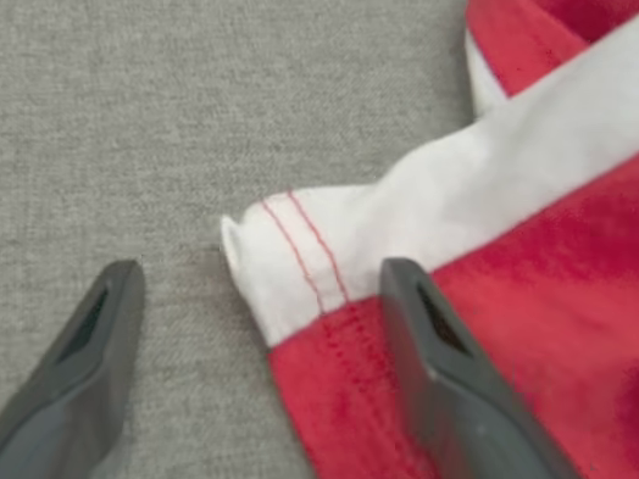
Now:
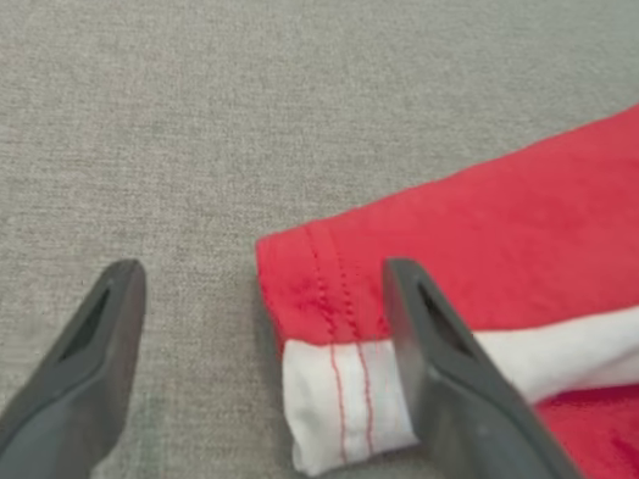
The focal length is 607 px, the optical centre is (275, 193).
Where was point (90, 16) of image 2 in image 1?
out of view
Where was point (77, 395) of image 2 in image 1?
on the gripper
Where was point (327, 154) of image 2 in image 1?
out of view
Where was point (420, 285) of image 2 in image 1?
on the gripper
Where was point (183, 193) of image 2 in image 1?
out of view
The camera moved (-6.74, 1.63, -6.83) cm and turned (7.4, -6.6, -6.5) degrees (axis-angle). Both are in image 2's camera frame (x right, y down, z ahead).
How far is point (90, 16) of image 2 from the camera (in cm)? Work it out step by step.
In image 1: out of view, so can't triangulate
Depth ~ 23.1 cm
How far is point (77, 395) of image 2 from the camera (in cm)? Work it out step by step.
In image 1: it moves with the camera, so can't triangulate
Depth ~ 7.6 cm
